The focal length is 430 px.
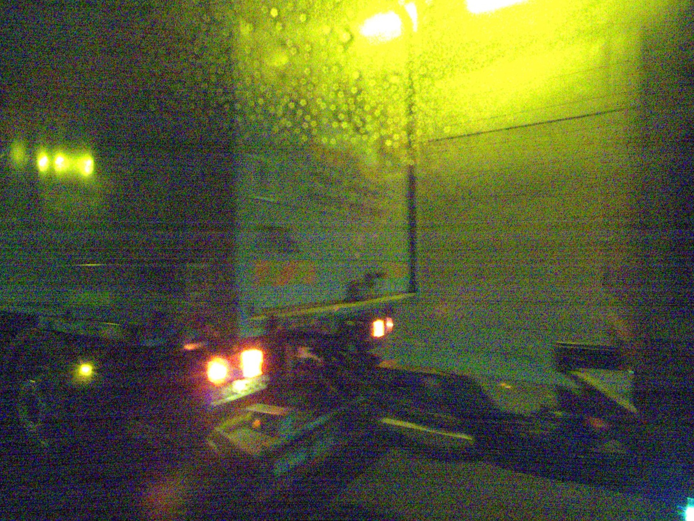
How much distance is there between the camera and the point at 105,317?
258cm

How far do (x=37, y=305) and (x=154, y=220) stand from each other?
1.53 m

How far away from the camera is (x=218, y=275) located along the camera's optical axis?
2.04 meters

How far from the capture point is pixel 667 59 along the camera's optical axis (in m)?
1.20

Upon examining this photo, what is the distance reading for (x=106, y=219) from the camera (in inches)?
99.0

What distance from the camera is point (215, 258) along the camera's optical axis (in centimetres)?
205

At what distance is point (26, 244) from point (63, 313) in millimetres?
635

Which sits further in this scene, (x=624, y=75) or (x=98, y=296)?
(x=98, y=296)

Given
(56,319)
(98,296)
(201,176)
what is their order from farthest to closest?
1. (56,319)
2. (98,296)
3. (201,176)

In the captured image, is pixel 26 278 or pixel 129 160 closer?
pixel 129 160

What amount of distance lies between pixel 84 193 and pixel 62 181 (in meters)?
0.31

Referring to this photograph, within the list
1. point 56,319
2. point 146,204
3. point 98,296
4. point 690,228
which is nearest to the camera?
point 690,228

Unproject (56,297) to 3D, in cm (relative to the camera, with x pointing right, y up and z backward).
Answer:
(-196, -24, -276)

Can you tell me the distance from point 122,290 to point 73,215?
0.70 metres

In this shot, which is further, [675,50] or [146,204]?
[146,204]

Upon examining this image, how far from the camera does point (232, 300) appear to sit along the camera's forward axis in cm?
200

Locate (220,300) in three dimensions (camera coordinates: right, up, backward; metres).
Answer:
(-0.62, -0.19, -2.04)

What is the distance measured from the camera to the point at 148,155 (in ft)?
7.57

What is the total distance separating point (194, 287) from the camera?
2.12m

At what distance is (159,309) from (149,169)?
0.75 metres

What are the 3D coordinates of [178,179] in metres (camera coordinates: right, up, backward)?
(-0.89, 0.41, -2.22)

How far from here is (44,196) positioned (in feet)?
9.34

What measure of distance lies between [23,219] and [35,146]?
536 millimetres
